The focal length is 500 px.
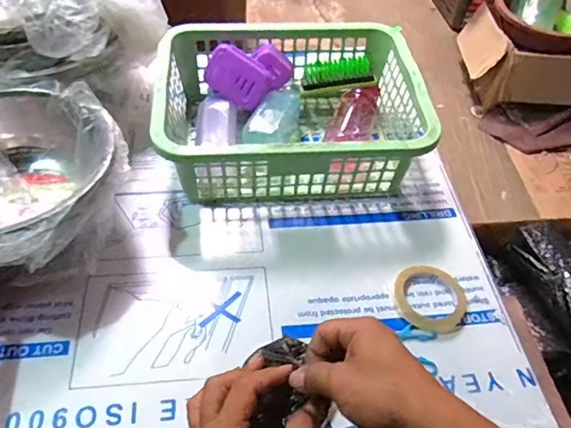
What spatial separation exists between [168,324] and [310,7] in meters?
1.604

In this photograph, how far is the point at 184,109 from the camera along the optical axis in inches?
33.51

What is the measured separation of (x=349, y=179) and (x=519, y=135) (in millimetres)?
1073

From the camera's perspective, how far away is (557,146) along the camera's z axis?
1594 mm

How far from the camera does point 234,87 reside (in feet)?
2.661

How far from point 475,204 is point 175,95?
1005 mm

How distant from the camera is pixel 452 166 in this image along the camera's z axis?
1.531 m

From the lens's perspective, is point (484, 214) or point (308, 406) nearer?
point (308, 406)

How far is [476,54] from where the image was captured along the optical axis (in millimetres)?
1613

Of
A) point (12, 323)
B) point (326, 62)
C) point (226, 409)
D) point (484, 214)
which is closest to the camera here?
point (226, 409)

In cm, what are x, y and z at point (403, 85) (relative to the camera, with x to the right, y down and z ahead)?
(19.4, -21.1, 81.8)

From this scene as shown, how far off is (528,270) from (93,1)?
0.798m

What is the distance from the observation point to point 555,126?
160.8 centimetres

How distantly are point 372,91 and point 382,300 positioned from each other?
1.286 ft

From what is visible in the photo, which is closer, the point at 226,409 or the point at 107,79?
the point at 226,409

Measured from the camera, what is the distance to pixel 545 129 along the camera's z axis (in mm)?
1605

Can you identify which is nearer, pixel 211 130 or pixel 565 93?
pixel 211 130

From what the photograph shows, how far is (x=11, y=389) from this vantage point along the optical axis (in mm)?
572

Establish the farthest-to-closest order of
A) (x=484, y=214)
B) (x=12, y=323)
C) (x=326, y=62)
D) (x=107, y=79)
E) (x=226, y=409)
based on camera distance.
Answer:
(x=484, y=214) → (x=326, y=62) → (x=107, y=79) → (x=12, y=323) → (x=226, y=409)

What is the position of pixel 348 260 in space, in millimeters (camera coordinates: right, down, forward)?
(93, 69, 739)

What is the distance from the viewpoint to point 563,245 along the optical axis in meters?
0.862

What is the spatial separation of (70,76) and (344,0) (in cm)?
151.1

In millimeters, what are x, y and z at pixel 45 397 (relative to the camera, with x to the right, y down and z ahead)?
(-274, 209, 568)
